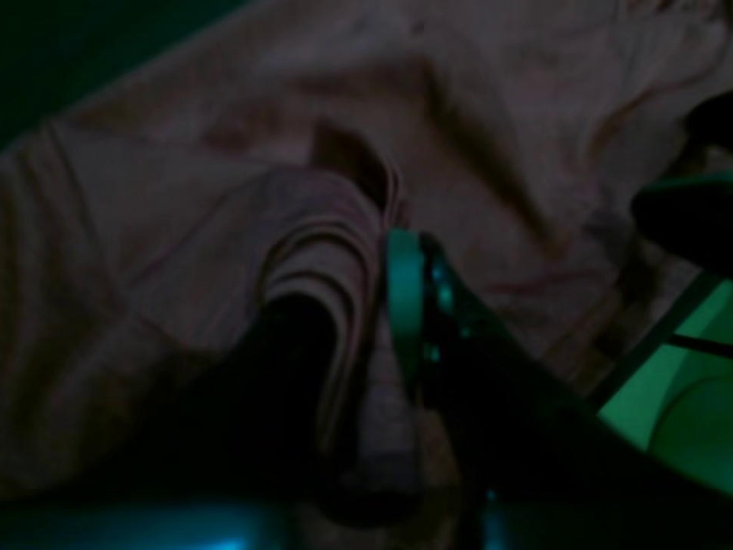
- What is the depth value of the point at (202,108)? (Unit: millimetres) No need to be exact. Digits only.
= 145
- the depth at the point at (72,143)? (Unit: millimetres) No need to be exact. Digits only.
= 132
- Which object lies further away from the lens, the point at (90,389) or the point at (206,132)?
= point at (206,132)
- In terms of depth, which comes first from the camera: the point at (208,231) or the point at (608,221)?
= point at (208,231)
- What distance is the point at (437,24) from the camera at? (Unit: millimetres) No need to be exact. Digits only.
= 165
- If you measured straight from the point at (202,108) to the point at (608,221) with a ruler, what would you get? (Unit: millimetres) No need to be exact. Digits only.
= 180
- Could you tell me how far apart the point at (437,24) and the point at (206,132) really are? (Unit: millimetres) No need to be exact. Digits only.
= 99
